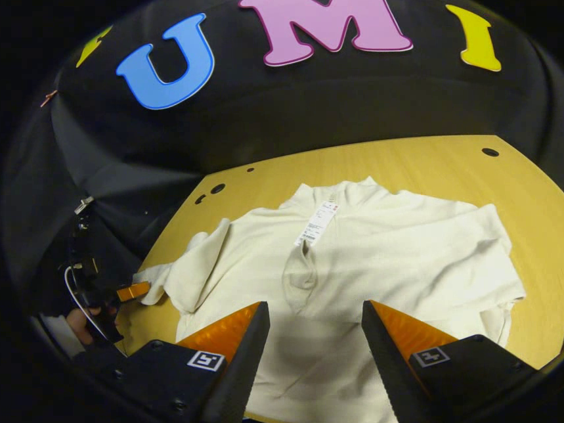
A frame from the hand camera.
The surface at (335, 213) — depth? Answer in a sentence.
From the viewpoint of this photo, the surface at (335, 213) is 15.3 in away.
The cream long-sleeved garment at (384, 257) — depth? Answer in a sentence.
From the viewpoint of this photo, the cream long-sleeved garment at (384, 257) is 10.6 in away.
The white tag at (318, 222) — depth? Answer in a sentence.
From the viewpoint of this photo, the white tag at (318, 222) is 15.0 in away.
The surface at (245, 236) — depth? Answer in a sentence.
From the viewpoint of this photo, the surface at (245, 236) is 16.5 in away.
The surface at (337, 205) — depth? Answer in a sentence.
From the viewpoint of this photo, the surface at (337, 205) is 15.8 in away.
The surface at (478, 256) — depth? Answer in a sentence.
From the viewpoint of this photo, the surface at (478, 256) is 6.7 in away.
